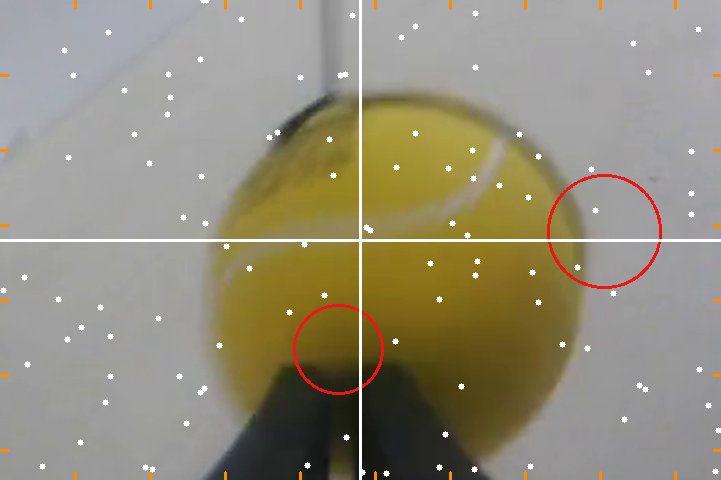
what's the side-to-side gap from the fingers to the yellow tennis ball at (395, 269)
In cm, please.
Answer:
right 0.6
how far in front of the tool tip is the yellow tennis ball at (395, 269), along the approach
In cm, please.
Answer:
2.5
